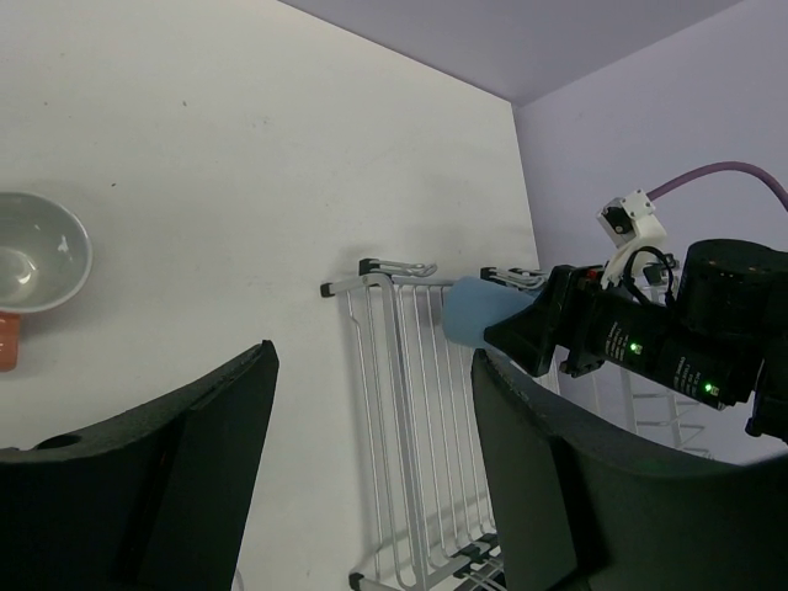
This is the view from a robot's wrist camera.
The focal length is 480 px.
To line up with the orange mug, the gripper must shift left.
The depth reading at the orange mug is 304 mm.
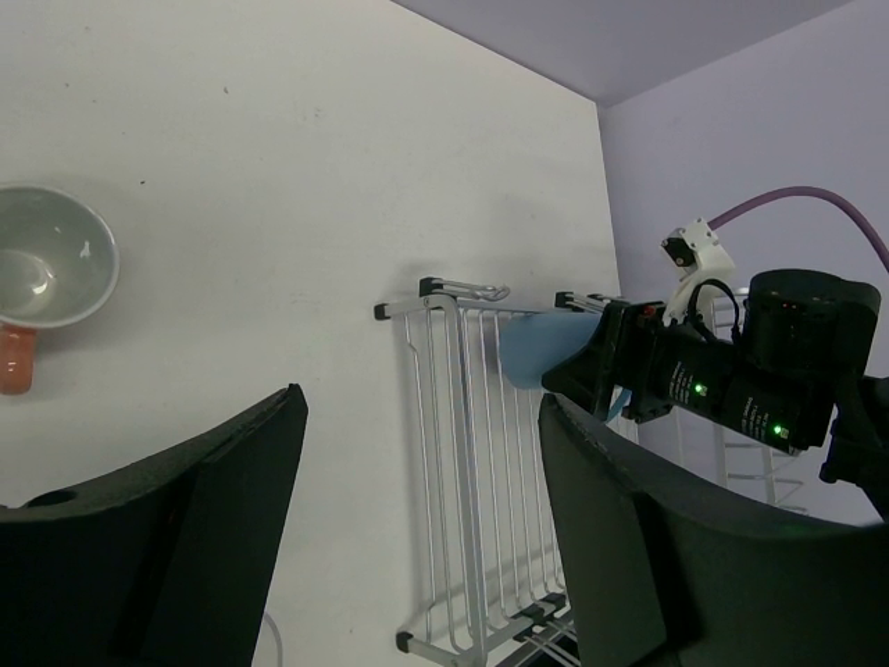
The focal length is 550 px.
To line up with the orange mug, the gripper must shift left.
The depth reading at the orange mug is 312 mm.
